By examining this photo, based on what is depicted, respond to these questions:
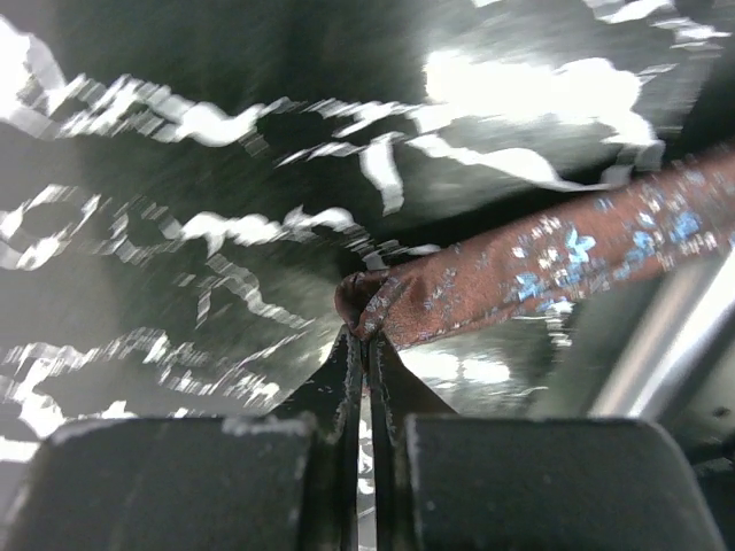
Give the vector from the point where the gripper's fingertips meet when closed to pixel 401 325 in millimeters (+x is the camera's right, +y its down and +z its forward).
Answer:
(11, -5, -5)

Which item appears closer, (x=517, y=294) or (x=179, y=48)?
(x=179, y=48)

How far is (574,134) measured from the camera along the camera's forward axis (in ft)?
0.431

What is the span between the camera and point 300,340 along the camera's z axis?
171 mm

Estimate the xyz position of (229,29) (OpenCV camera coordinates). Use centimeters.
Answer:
(-3.7, -6.6, 11.7)

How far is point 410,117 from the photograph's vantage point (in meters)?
0.129

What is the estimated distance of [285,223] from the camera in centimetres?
14.6

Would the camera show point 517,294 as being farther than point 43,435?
No

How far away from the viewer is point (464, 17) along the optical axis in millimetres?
116

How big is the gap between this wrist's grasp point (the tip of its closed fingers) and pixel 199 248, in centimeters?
6.4

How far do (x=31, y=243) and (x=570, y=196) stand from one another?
0.582 feet

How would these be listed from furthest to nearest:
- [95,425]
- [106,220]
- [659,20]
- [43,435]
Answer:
1. [43,435]
2. [106,220]
3. [659,20]
4. [95,425]

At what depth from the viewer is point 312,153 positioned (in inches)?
5.27

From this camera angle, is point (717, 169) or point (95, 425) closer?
point (95, 425)

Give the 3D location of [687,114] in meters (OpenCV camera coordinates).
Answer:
(0.091, -0.048, 0.129)

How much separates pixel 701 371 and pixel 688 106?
0.108 metres

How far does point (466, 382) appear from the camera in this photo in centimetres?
18.4

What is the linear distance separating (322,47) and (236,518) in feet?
0.389

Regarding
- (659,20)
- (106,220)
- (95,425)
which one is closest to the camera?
(95,425)

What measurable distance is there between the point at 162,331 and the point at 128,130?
0.074 metres

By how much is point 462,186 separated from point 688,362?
0.407ft

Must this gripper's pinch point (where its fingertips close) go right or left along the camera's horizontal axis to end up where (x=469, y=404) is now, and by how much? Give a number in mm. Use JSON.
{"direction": "right", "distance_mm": 43}

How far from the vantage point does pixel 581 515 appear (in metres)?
0.030

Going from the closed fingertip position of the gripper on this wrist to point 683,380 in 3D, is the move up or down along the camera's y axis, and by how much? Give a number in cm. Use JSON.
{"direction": "down", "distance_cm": 2.2}

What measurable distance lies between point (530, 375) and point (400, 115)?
0.383 feet

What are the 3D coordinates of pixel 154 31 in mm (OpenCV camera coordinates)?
(-57, -65, 117)

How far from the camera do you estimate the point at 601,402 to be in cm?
19.9
